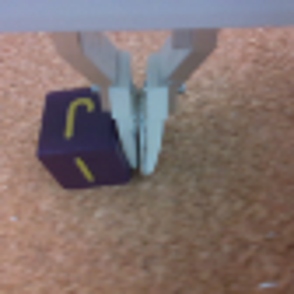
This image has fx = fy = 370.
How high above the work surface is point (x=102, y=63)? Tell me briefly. Its height is 2.7 cm.
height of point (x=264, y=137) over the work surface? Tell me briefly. Its height is 0.0 cm.
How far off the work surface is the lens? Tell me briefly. It's 15.8 cm up.
